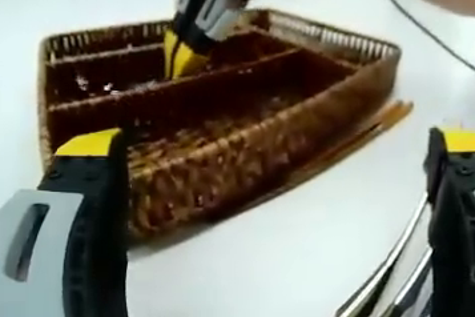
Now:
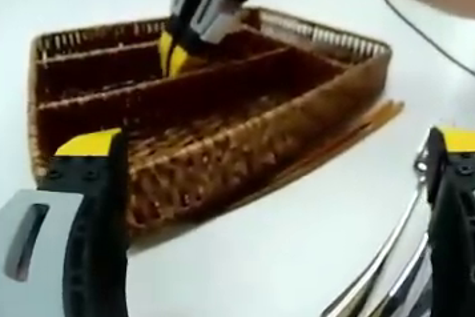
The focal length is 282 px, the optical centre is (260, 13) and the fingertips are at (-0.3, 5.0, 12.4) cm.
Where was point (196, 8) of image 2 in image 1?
[201, 5]
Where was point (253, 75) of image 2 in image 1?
[263, 76]
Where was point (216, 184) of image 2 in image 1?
[230, 185]
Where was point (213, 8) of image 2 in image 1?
[219, 4]
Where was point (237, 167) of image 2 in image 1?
[251, 167]
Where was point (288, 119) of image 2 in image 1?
[300, 119]
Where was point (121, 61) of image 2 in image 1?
[131, 63]
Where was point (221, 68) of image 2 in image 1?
[232, 70]
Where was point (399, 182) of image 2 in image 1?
[409, 182]
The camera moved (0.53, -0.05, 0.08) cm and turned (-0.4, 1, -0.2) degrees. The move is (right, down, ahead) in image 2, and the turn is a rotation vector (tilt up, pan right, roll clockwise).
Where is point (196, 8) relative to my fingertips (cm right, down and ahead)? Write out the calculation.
In image 1: (201, 5)
Lens distortion: small
With the camera's turn undone = (201, 5) rotated by (0.4, -1, 0.2) degrees = (196, 3)
Shift in y = 3 - 8 = -5 px, too small to triangulate
Depth by eye ≈ 26.5 cm
Right of the camera = (x - centre x) × depth / focal length = (196 - 260) × 26.5 / 282 = -6.0 cm
Down from the camera = (y - centre y) × depth / focal length = (8 - 13) × 26.5 / 282 = -0.5 cm
Offset = (right, down, depth) - fingertips = (-6.0, -0.5, 26.5) - (-0.3, 5.0, 12.4) = (-5.7, -5.5, 14.1) cm
Is that point where the fingertips would close? no
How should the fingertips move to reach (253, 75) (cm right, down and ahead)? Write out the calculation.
In image 1: (263, 76)
Lens distortion: small
With the camera's turn undone = (263, 76) rotated by (0.4, -1, 0.2) degrees = (258, 74)
Shift in x = 258 - 253 = 5 px, too small to triangulate
Depth by eye ≈ 26.4 cm
Right of the camera = (x - centre x) × depth / focal length = (253 - 260) × 26.4 / 282 = -0.7 cm
Down from the camera = (y - centre y) × depth / focal length = (75 - 13) × 26.4 / 282 = 5.8 cm
Offset = (right, down, depth) - fingertips = (-0.7, 5.8, 26.4) - (-0.3, 5.0, 12.4) = (-0.4, 0.8, 14.0) cm
Is that point where the fingertips would close? no
